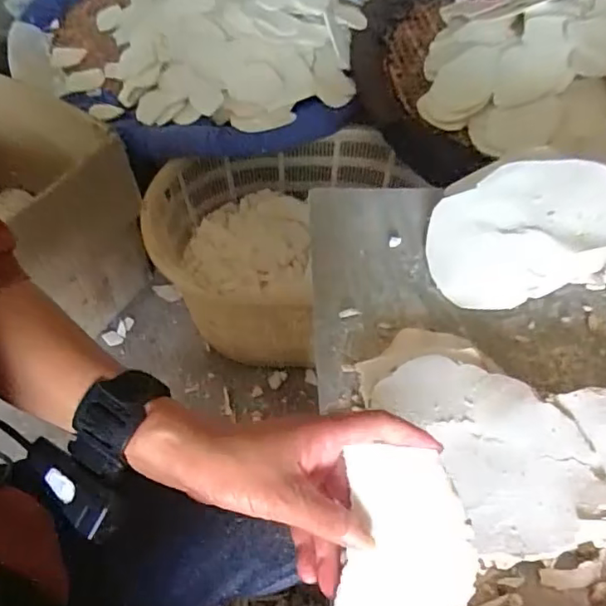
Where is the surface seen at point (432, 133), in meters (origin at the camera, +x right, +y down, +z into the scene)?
(0.243, -0.315, 1.162)

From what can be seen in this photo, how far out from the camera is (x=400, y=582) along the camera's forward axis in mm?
297

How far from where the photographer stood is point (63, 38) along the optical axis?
153.0 centimetres

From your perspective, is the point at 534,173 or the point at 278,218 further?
the point at 278,218

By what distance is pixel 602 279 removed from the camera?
0.544 metres

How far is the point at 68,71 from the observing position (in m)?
1.323

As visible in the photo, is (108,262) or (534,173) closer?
(534,173)

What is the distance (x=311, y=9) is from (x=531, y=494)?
111.6cm

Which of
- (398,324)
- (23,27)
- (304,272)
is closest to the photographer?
(398,324)

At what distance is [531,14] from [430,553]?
1135mm

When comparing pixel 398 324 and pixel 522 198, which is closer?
pixel 398 324

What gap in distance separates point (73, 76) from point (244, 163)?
1.515 feet

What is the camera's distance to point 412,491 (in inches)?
12.60

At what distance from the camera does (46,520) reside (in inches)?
15.54

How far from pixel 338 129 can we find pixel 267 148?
146 mm

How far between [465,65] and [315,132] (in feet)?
1.019

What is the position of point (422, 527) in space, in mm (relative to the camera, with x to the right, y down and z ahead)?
(68, 130, 311)

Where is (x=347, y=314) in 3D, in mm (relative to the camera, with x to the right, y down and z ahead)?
(39, 13, 520)

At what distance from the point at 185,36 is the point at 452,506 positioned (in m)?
1.144

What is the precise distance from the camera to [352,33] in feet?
4.181

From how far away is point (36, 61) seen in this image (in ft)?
4.482

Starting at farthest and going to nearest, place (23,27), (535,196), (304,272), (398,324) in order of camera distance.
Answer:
(23,27) → (304,272) → (535,196) → (398,324)

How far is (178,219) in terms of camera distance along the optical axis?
1092 millimetres
